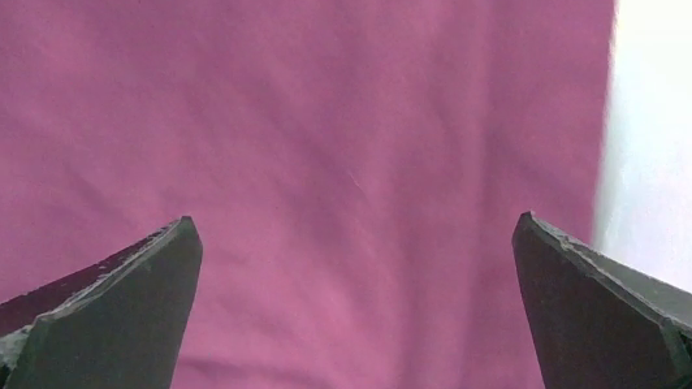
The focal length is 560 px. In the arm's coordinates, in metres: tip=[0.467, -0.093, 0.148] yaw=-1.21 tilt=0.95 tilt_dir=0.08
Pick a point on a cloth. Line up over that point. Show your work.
Cloth: pixel (273, 44)
Spot straight below the gripper: (260, 203)
Error right in the picture ≈ 0.007 m
Error up in the picture ≈ 0.078 m
Picture right, in the arm's axes = (cos(yaw), sin(yaw)) = (cos(-1.21), sin(-1.21)) = (0.353, -0.936)
Picture up, in the arm's axes = (-sin(yaw), cos(yaw)) = (0.936, 0.353)
Move = error right × picture right + error up × picture up = 0.007 × (0.353, -0.936) + 0.078 × (0.936, 0.353) = (0.075, 0.021) m
Goal = tip + move = (0.467, -0.093) + (0.075, 0.021) = (0.542, -0.072) m
Distance to move = √(0.075² + 0.021²) = 0.078 m
Lined up before moving (within 0.02 m)? 0.078 ≥ 0.02, so no
